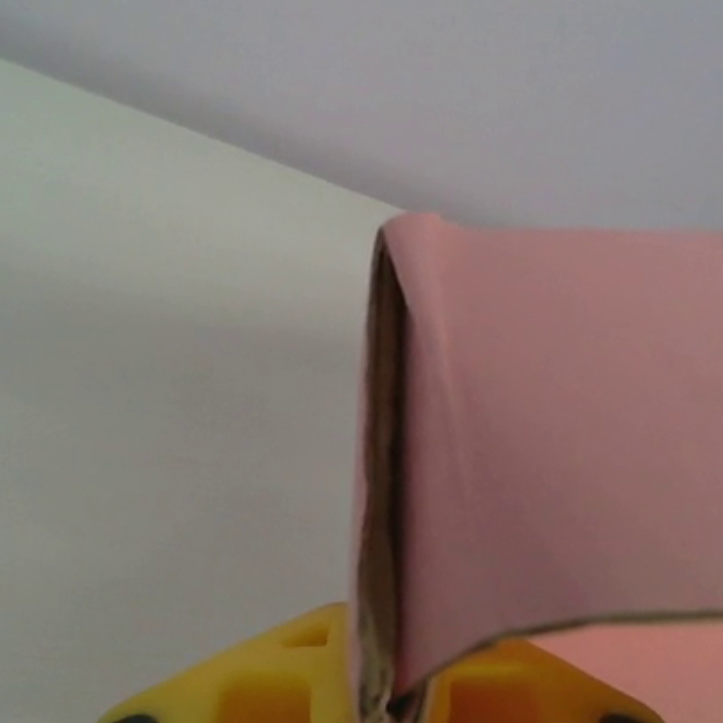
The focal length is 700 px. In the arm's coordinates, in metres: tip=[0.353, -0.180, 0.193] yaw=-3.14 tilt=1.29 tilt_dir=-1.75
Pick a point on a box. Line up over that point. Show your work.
Box: at (668, 455)
Spot straight below the gripper: (392, 642)
Offset right in the picture ≈ -0.003 m
Offset up in the picture ≈ -0.005 m, ignoring height (the point only appears above the landing spot because of the viewpoint)
Picture right, in the arm's axes = (cos(yaw), sin(yaw)) = (cos(-3.14), sin(-3.14)) = (-1.000, -0.002)
Picture up, in the arm's axes = (-sin(yaw), cos(yaw)) = (0.002, -1.000)
Move = offset right × picture right + offset up × picture up = -0.003 × (-1.000, -0.002) + (-0.005) × (0.002, -1.000) = (0.003, 0.005) m
New position = tip + move = (0.353, -0.180) + (0.003, 0.005) = (0.356, -0.175) m
Distance to move = √(0.003² + 0.005²) = 0.006 m
Already lined up (within 0.02 m)? 0.006 < 0.02, so yes
